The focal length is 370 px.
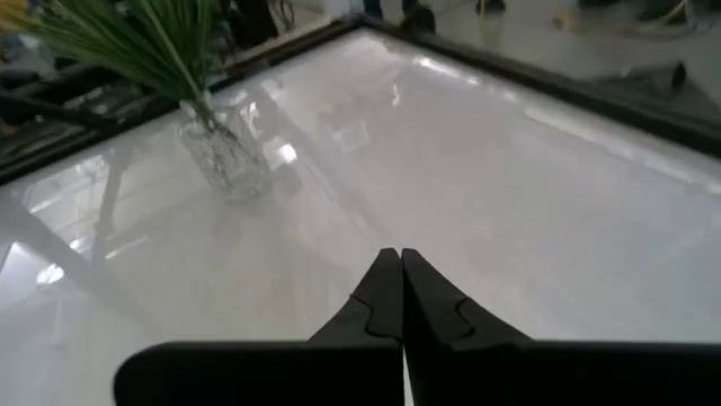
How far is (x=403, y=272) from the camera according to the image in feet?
0.28

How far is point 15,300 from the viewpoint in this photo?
1.172ft

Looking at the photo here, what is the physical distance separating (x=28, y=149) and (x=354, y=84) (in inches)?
23.80

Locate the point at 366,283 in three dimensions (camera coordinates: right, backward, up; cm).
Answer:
(0.1, -8.0, -1.7)

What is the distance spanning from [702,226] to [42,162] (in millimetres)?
852

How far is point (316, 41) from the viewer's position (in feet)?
2.33

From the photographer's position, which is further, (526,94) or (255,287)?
(526,94)

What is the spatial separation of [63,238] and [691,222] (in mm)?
590

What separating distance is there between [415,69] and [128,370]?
1.733 feet

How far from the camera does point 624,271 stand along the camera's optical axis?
20.9 cm

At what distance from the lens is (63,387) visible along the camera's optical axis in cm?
26.0

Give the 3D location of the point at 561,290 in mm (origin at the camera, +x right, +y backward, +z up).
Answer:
(116, -211, -50)

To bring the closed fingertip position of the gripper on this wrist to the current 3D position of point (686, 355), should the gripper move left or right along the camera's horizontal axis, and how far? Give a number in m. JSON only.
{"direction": "right", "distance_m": 0.020}

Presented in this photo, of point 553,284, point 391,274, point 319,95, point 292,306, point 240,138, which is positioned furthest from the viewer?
point 319,95

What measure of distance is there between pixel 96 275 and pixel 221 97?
1.240 ft

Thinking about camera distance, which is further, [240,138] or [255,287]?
[240,138]

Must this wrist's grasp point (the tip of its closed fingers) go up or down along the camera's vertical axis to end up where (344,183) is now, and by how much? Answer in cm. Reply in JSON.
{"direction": "up", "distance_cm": 3.9}

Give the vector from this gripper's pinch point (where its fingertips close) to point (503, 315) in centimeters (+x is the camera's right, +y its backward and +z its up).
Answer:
(7.1, -10.1, -4.6)

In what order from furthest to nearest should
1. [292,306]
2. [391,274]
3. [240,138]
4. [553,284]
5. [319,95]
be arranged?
1. [319,95]
2. [240,138]
3. [292,306]
4. [553,284]
5. [391,274]

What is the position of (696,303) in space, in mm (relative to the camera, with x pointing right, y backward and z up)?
(173, -186, -52)

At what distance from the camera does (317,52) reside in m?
0.67

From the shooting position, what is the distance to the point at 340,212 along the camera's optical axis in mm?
324

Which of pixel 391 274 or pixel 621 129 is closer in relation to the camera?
pixel 391 274

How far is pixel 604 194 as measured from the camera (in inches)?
10.07

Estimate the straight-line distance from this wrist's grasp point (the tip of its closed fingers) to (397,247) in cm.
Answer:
16.6

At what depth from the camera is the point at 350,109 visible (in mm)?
470

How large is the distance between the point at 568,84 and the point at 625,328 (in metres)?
0.28
